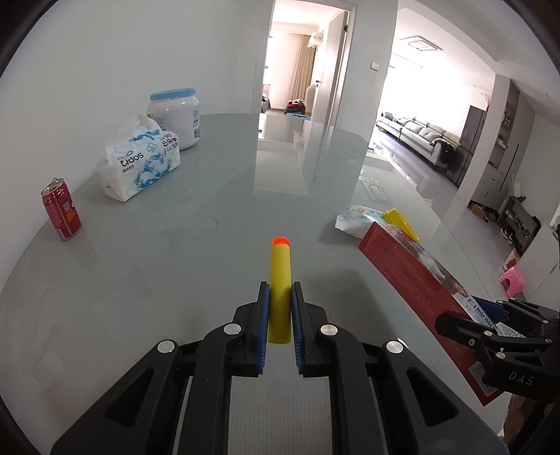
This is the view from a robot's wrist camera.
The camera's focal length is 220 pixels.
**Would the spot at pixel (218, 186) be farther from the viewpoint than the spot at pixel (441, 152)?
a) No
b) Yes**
a

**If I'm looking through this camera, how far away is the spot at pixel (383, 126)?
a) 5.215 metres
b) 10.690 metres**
a

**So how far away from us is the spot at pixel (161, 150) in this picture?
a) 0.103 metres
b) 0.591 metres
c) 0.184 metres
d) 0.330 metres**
d

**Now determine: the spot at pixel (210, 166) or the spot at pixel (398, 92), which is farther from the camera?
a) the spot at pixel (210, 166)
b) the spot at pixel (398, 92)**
b

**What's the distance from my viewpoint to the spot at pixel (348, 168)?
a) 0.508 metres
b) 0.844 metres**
a

